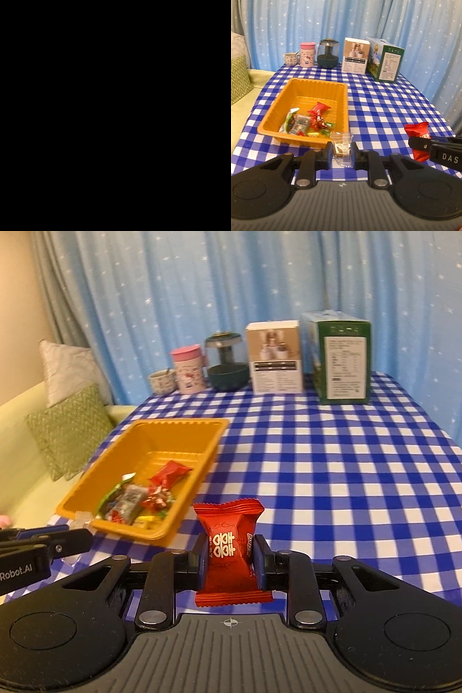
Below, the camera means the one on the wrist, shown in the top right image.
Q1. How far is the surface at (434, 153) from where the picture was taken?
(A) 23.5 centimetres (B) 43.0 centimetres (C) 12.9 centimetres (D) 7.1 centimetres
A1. (C) 12.9 centimetres

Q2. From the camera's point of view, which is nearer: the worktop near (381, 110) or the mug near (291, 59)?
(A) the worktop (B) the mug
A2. (A) the worktop

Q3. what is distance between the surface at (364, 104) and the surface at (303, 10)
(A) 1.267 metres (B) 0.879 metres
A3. (B) 0.879 metres

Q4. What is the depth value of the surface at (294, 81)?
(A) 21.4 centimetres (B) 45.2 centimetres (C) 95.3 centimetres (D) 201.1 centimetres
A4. (B) 45.2 centimetres

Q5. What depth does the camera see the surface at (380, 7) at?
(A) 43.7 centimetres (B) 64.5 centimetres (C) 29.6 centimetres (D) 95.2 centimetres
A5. (B) 64.5 centimetres

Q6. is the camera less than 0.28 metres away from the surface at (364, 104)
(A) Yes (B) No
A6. (B) No

